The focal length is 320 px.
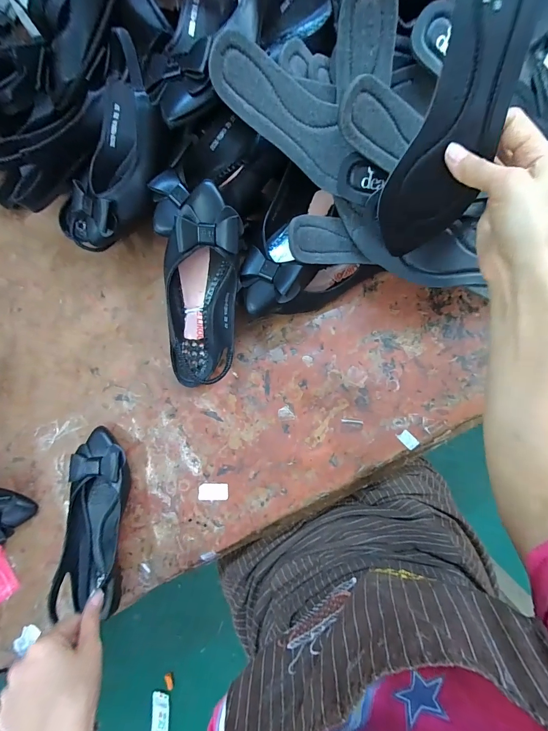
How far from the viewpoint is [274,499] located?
0.428m

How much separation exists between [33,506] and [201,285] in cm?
40.6

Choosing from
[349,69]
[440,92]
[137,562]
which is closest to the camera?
[440,92]

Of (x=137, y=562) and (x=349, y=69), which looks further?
(x=137, y=562)

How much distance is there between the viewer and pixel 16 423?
0.495 m

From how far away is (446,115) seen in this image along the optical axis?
244mm

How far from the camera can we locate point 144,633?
1.128 meters

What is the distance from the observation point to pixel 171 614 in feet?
3.792

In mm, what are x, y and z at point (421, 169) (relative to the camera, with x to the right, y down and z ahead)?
(125, -166, 273)

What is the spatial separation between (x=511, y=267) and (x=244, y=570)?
0.500 m

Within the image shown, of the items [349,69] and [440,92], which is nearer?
[440,92]

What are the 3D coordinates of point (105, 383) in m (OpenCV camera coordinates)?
(-0.250, 0.026, 0.478)

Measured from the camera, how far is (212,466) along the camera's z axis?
44.3 cm

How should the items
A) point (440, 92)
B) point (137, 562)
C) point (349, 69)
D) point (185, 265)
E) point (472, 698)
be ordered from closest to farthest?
point (472, 698)
point (440, 92)
point (349, 69)
point (185, 265)
point (137, 562)

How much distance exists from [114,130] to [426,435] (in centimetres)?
54.2

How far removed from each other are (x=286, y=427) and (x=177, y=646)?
3.906 ft

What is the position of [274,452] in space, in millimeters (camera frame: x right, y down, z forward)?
(1, 116, 433)

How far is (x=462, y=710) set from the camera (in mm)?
187

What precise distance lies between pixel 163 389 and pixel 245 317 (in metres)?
0.158

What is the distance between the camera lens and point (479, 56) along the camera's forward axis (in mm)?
219

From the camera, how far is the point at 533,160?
24.3 centimetres

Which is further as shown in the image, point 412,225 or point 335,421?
point 335,421

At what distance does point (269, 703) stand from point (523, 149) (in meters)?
0.461
